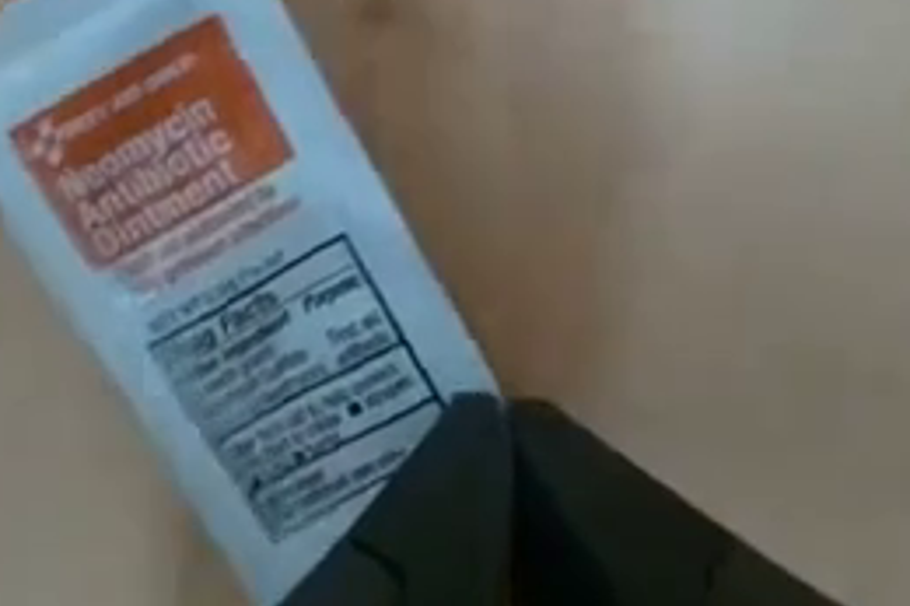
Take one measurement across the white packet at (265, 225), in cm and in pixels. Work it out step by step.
Real span ~ 3.1 cm
Edges: (89, 338), (367, 161)
Span in pixels = sqrt((367 - 89)**2 + (338 - 161)**2) = 330 px
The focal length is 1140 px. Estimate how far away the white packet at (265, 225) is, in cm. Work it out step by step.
Distance = focal length * real span / span in pixels = 1140 * 3.1 / 330 = 10.7 cm
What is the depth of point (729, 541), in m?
0.075
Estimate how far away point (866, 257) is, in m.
0.113
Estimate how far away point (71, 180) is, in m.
0.104
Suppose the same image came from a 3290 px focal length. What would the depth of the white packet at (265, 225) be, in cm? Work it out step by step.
Distance = focal length * real span / span in pixels = 3290 * 3.1 / 330 = 30.9 cm
